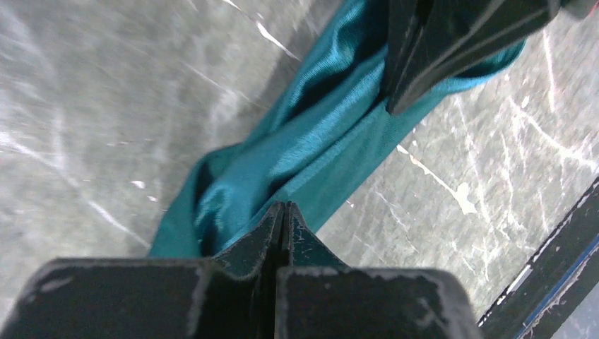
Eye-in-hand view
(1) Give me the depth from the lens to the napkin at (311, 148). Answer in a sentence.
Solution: Along the camera's viewing axis, the napkin at (311, 148) is 15.3 centimetres out.
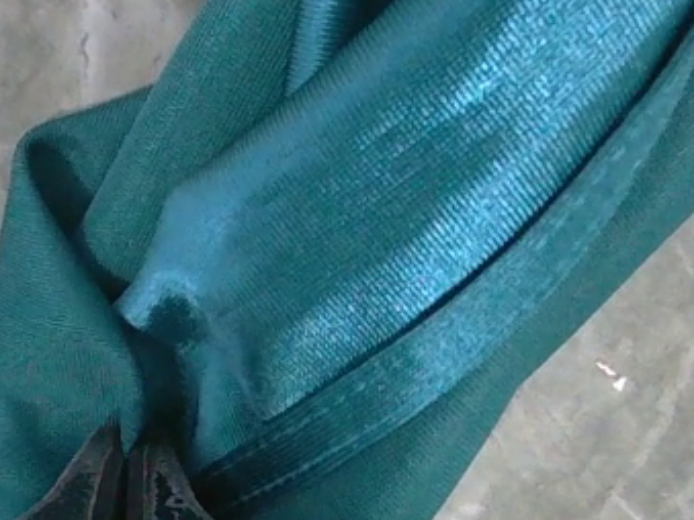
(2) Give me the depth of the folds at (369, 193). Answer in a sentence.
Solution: Along the camera's viewing axis, the folds at (369, 193) is 11.3 centimetres out.
